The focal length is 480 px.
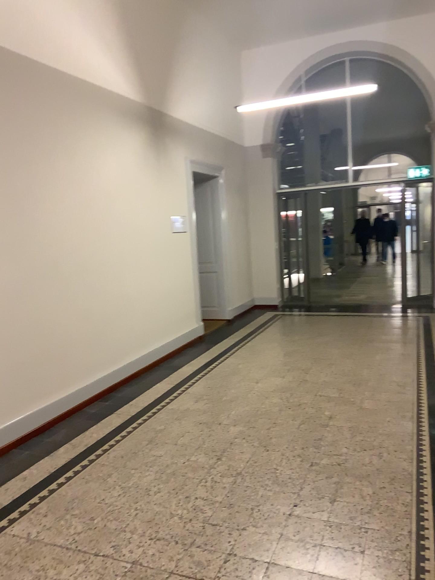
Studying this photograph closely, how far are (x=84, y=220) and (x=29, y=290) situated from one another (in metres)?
0.94

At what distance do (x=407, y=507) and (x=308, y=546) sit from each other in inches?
25.1

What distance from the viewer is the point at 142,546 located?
2.37 meters

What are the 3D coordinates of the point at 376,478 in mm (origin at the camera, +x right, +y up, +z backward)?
(945, -1151, -2846)

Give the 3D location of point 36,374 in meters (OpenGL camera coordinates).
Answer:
(-1.45, -0.72, -3.85)

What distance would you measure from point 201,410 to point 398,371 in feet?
6.58

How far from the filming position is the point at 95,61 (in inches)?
182

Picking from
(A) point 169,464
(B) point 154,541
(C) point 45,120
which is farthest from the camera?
(C) point 45,120

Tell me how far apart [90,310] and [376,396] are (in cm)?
267

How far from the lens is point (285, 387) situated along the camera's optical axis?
177 inches

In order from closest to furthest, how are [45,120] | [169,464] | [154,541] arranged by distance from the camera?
[154,541], [169,464], [45,120]

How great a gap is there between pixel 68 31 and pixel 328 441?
4.04 m

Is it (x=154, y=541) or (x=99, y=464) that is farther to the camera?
(x=99, y=464)

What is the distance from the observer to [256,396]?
14.2 feet

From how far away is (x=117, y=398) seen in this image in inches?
176

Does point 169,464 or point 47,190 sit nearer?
point 169,464

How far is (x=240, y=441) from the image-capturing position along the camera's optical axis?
3443 millimetres

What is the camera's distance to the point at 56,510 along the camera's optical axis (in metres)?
2.71

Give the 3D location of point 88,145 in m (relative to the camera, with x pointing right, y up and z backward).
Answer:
(-1.20, 1.30, -4.52)

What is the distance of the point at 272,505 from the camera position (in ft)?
8.65

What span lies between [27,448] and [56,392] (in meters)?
0.64

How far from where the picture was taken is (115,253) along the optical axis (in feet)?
16.0
